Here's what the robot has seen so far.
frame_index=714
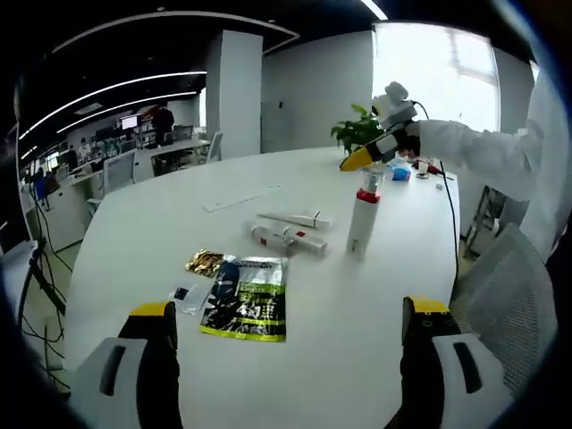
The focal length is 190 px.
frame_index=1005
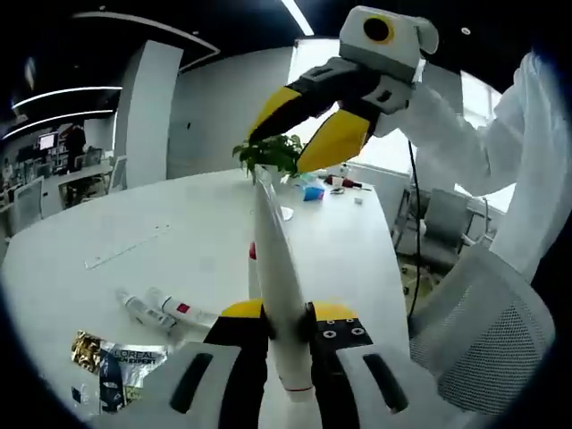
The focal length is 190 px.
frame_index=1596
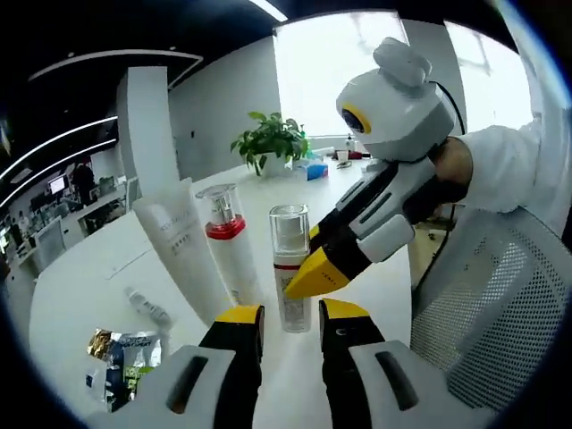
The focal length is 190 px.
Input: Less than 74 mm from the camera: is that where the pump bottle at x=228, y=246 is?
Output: no
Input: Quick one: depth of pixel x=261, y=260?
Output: 335 mm
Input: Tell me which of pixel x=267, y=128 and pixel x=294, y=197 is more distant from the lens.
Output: pixel x=267, y=128
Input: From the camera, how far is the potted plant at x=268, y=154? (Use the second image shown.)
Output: 865 mm
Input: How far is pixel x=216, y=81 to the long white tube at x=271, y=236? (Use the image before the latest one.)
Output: 3659 mm
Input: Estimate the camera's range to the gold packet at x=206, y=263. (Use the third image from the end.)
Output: 317 mm
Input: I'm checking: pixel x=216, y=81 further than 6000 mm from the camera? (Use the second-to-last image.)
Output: no
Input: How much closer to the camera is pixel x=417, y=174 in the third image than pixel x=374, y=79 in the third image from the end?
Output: 1855 mm
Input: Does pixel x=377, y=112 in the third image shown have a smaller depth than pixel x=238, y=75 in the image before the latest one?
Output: yes
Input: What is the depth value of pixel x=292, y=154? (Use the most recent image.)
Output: 956 mm
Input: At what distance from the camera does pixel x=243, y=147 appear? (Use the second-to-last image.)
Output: 919 mm
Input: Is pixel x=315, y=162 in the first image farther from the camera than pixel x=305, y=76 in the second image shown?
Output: yes
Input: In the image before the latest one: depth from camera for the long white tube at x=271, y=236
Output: 84 mm
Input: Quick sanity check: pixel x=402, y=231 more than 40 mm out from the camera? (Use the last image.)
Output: yes
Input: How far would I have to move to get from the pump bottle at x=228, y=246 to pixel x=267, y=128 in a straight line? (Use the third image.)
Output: 807 mm
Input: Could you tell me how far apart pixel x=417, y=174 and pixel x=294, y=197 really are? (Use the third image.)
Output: 550 mm
